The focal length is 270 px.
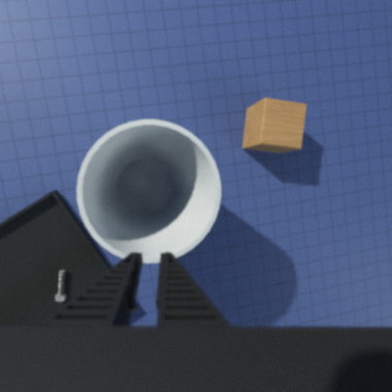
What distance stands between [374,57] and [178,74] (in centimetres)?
22.0

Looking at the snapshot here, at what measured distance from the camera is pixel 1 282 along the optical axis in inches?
9.35

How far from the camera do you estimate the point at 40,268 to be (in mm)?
245

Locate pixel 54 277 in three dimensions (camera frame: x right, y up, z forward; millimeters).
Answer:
(-138, -79, 248)

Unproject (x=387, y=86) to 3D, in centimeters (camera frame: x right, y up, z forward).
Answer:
(21.3, 12.3, 31.8)

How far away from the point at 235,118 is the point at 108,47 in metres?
0.142

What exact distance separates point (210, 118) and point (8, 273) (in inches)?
9.79

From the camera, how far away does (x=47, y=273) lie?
24.7 cm

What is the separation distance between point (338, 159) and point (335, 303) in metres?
0.167

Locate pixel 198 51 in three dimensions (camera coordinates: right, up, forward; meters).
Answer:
(0.002, 0.145, 0.267)

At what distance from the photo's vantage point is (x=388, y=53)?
12.41 inches

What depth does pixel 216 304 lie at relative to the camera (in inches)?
11.50

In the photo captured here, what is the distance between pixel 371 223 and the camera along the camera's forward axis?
1.075 feet

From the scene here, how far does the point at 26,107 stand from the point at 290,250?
0.308 meters

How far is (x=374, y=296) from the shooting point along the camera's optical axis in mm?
336

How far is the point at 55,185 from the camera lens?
0.804 ft

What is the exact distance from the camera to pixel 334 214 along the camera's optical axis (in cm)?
31.6
